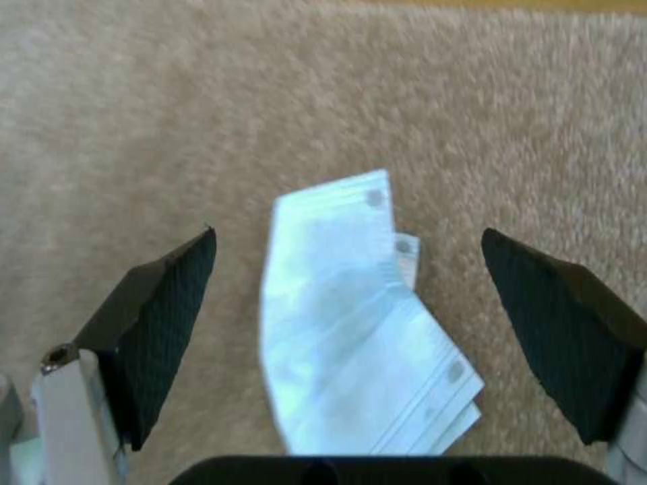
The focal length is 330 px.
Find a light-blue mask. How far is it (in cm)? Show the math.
Pixel: (350, 324)
Endpoints: (259, 354), (425, 307)
Size in pixels = √((425 - 259)² + (354 - 307)²) = 173 px
Real size ≈ 9.6 cm
Depth = focal length · real size / size in pixels = 330 · 9.6 / 173 = 18.3 cm
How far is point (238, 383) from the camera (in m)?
0.20
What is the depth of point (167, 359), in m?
0.09
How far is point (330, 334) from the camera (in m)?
0.18
